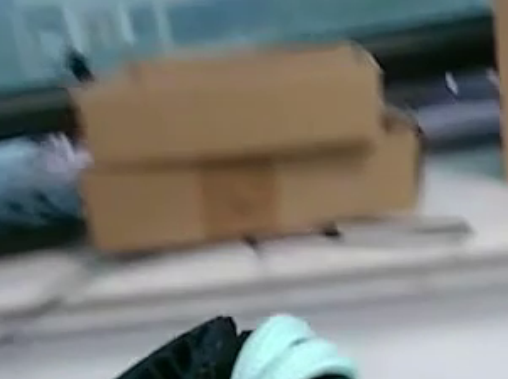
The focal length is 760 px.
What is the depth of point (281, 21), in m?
0.747
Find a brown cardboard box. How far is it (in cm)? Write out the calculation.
Location: (252, 103)
Edge pixels: (79, 118), (380, 91)
Size in pixels = √((380 - 79)² + (118 - 91)²) = 302 px
True size ≈ 16.7 cm
Depth = focal length · true size / size in pixels = 760 · 16.7 / 302 = 42.0 cm
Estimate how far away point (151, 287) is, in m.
0.450
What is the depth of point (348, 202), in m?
0.467
